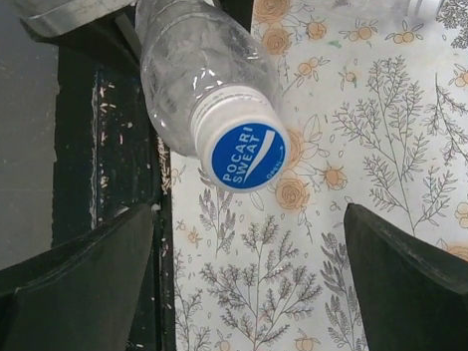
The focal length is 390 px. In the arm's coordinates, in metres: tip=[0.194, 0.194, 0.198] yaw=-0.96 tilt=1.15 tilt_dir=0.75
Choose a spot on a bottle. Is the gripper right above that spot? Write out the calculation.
Bottle: at (209, 78)
Going straight down, the gripper lands at: (315, 242)
Offset right in the image ~ -0.008 m
Offset up in the image ~ 0.047 m
Image right, in the arm's axes = (cos(yaw), sin(yaw)) = (cos(-0.96), sin(-0.96)) = (0.574, -0.819)
Image up, in the arm's axes = (-sin(yaw), cos(yaw)) = (0.819, 0.574)
Move = offset right * image right + offset up * image up = -0.008 * (0.574, -0.819) + 0.047 * (0.819, 0.574) = (0.034, 0.034) m
Goal = tip + move = (0.194, 0.194) + (0.034, 0.034) = (0.228, 0.228) m
Length of the move = sqrt(0.034**2 + 0.034**2) = 0.048 m
Lined up (within 0.02 m)? 0.048 >= 0.02, so no
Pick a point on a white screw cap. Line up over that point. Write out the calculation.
White screw cap: at (238, 133)
Going straight down, the gripper lands at: (315, 242)
Offset right in the image ~ 0.009 m (measured in the arm's xy plane; from this camera angle, the point appears left of the landing spot)
Offset up in the image ~ 0.019 m
Image right, in the arm's axes = (cos(yaw), sin(yaw)) = (cos(-0.96), sin(-0.96)) = (0.574, -0.819)
Image up, in the arm's axes = (-sin(yaw), cos(yaw)) = (0.819, 0.574)
Move = offset right * image right + offset up * image up = 0.009 * (0.574, -0.819) + 0.019 * (0.819, 0.574) = (0.021, 0.004) m
Goal = tip + move = (0.194, 0.194) + (0.021, 0.004) = (0.215, 0.198) m
Length of the move = sqrt(0.021**2 + 0.004**2) = 0.021 m
Lined up before moving (within 0.02 m)? 0.021 >= 0.02, so no
